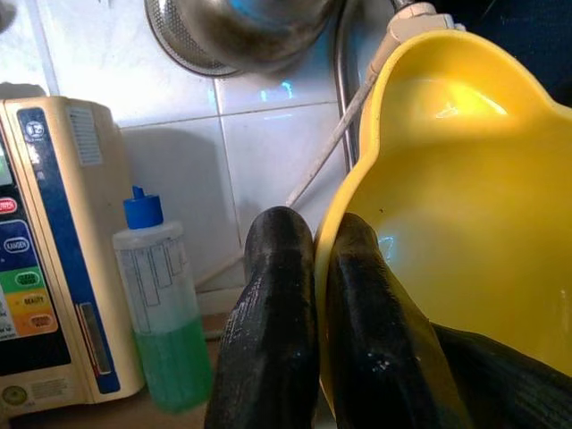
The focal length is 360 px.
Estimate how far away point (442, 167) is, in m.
0.137
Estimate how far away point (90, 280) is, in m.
0.303
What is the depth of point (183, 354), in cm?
32.5
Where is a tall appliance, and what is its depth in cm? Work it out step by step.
Pixel: (44, 259)
Edge pixels: (72, 98), (72, 404)
Apparent size = 404 - 98 = 306 px
Actual size ≈ 26.5 cm
Distance from the camera = focal length * actual size / apparent size = 360 * 26.5 / 306 = 31.2 cm
